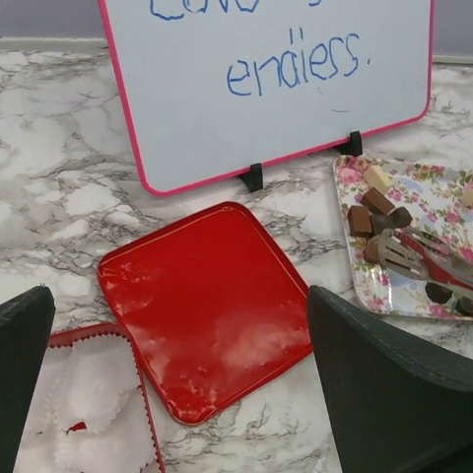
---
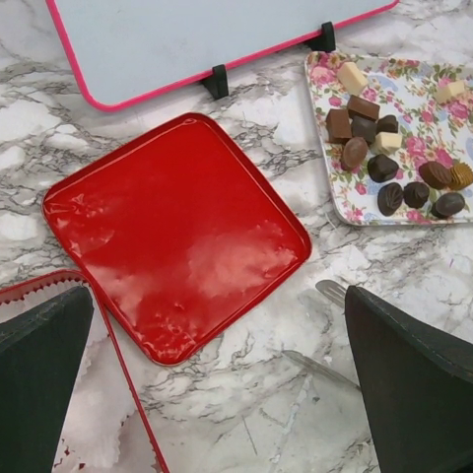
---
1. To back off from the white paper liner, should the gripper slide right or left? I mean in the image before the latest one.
Right.
